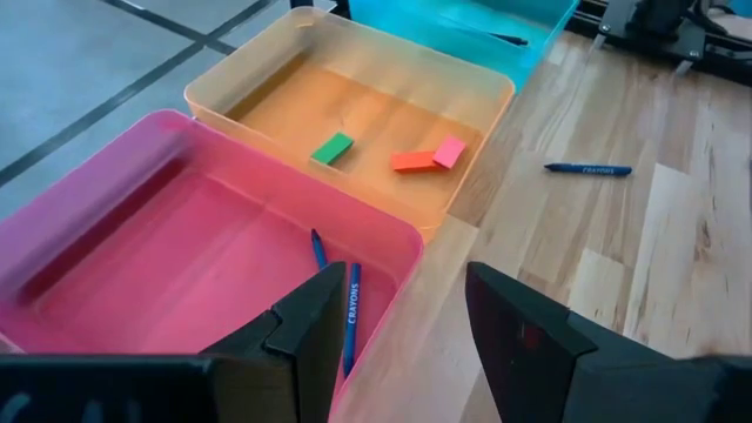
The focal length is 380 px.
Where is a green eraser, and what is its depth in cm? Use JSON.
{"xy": [337, 145], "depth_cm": 37.7}
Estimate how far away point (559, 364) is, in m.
0.064
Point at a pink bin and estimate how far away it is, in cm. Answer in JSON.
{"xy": [158, 248], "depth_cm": 31.6}
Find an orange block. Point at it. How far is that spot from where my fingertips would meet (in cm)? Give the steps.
Where the fingertips would meet: pixel (414, 281), depth ≈ 11.0 cm
Orange block: pixel (408, 162), depth ≈ 36.9 cm
Ahead = object depth − fingertip depth = 36.9 − 11.0 = 25.9 cm
Right of the fingertips ≈ 1.8 cm
Down from the fingertips ≈ -7.0 cm
Straight-line distance = √(ahead² + right² + down²) = √(25.9² + 1.8² + (-7.0)²) = 26.9 cm
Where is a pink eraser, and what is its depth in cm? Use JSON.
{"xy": [448, 153], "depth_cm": 37.2}
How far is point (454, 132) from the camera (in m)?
0.405
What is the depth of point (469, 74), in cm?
37.4
